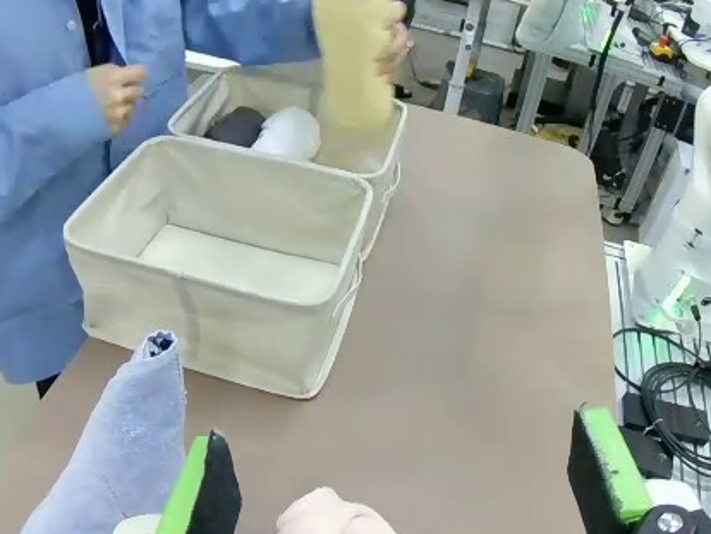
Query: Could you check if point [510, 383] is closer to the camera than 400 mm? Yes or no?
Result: No
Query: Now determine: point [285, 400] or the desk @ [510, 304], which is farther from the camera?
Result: The desk @ [510, 304] is deeper.
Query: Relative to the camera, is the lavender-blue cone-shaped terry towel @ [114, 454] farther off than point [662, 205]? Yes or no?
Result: No
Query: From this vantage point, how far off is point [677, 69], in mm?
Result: Point [677, 69] sits about 2130 mm away.
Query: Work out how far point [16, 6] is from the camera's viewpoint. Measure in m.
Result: I'd say 0.526 m.
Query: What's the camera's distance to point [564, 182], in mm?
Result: 1042 mm or so.
